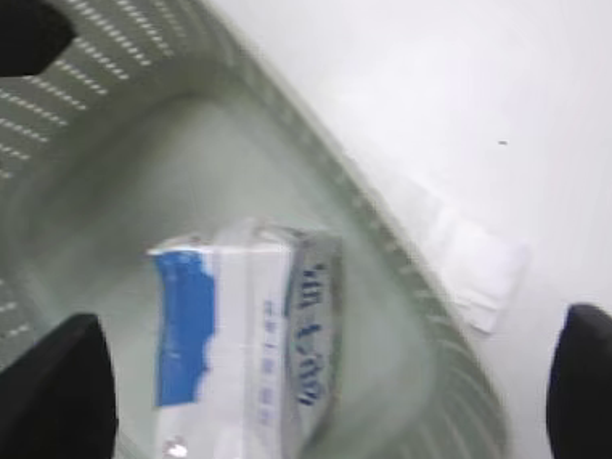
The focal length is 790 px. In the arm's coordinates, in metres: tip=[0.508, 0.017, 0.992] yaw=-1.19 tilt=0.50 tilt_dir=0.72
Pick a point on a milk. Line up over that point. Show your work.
Milk: at (244, 360)
Where the gripper would land: (419, 288)
Offset right in the picture ≈ -0.050 m
Offset up in the picture ≈ -0.018 m
Picture right, in the arm's axes = (cos(yaw), sin(yaw)) = (cos(-1.19), sin(-1.19)) = (0.372, -0.928)
Picture up, in the arm's axes = (-sin(yaw), cos(yaw)) = (0.928, 0.372)
Move = offset right · picture right + offset up · picture up = -0.050 · (0.372, -0.928) + (-0.018) · (0.928, 0.372) = (-0.035, 0.040) m
New position = tip + move = (0.508, 0.017) + (-0.035, 0.040) = (0.473, 0.057) m
Distance to move = √((-0.035)² + 0.040²) = 0.053 m
Lined up to begin with (within 0.02 m)? 0.053 ≥ 0.02, so no
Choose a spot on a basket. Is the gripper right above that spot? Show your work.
Basket: at (357, 264)
Where the gripper would land: (419, 288)
Offset right in the picture ≈ -0.027 m
Offset up in the picture ≈ 0.010 m
Picture right, in the arm's axes = (cos(yaw), sin(yaw)) = (cos(-1.19), sin(-1.19)) = (0.372, -0.928)
Picture up, in the arm's axes = (-sin(yaw), cos(yaw)) = (0.928, 0.372)
Move = offset right · picture right + offset up · picture up = -0.027 · (0.372, -0.928) + 0.010 · (0.928, 0.372) = (-0.001, 0.029) m
New position = tip + move = (0.508, 0.017) + (-0.001, 0.029) = (0.507, 0.046) m
Distance to move = √((-0.001)² + 0.029²) = 0.029 m
Lined up (within 0.02 m)? 0.029 ≥ 0.02, so no
